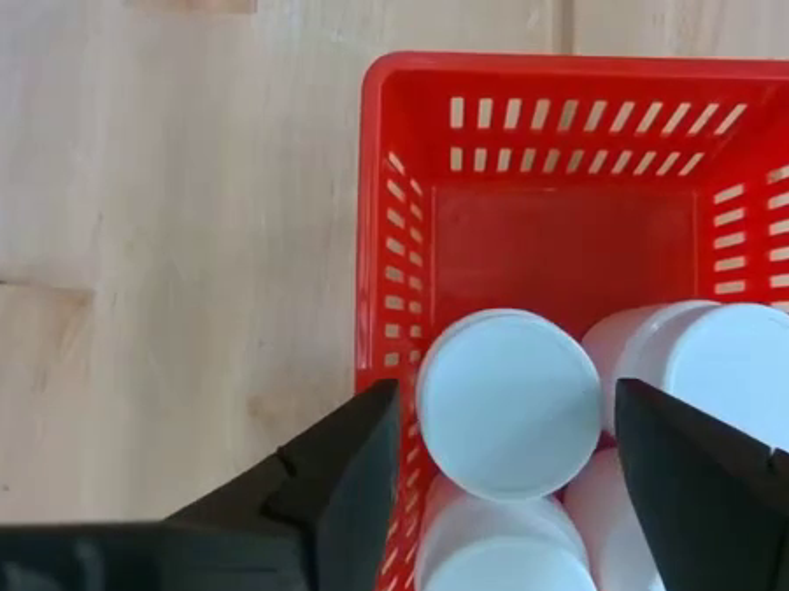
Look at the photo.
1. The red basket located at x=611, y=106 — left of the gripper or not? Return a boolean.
False
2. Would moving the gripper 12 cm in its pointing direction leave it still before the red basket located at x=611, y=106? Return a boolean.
False
